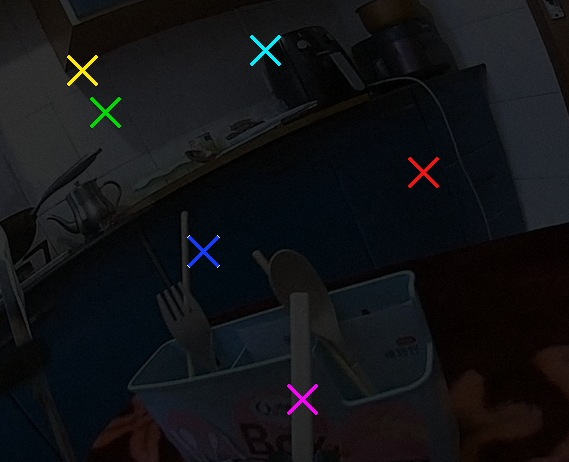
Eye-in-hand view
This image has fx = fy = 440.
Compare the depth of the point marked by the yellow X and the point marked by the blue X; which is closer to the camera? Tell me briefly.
the point marked by the blue X
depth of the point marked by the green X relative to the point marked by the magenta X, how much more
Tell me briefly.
Approximately 45.1 inches.
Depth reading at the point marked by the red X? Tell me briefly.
Somewhere near 47.6 inches.
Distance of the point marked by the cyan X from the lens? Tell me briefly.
Estimated at 52.3 inches.
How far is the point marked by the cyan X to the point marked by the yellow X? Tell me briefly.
They're about 22.6 inches apart.
